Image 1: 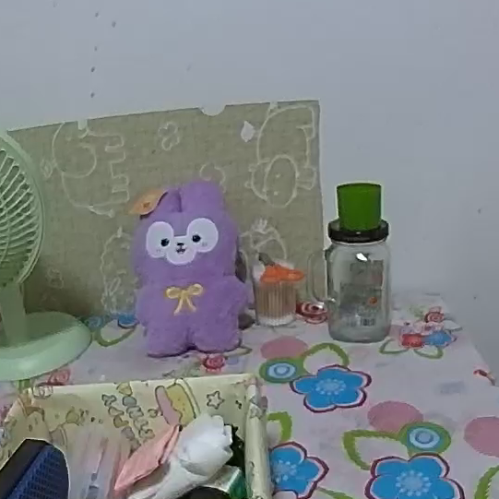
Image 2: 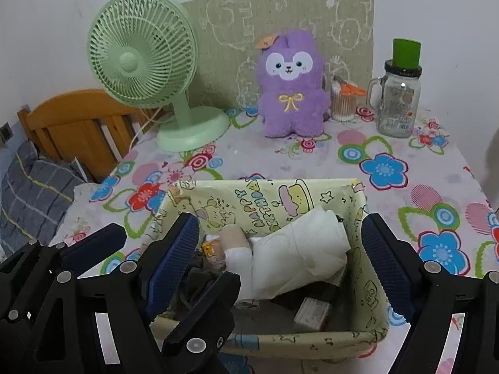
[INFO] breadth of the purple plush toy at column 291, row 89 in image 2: 12 centimetres
